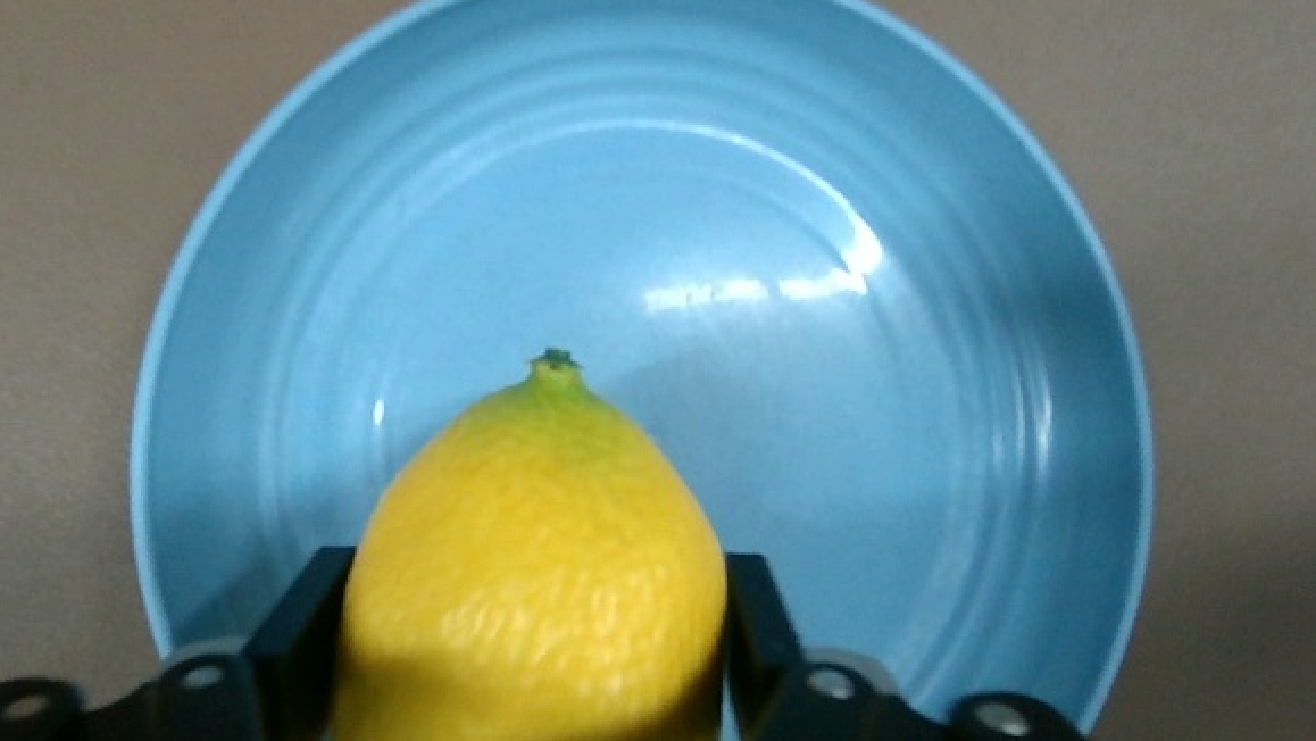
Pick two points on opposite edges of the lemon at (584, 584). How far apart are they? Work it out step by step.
Real size ≈ 5.5 cm
Endpoints: (348, 584), (723, 584)
Size in the image = 723 - 348 = 375 px
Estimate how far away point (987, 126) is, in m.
0.182
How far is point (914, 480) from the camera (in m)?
0.189
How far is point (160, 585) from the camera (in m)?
0.154
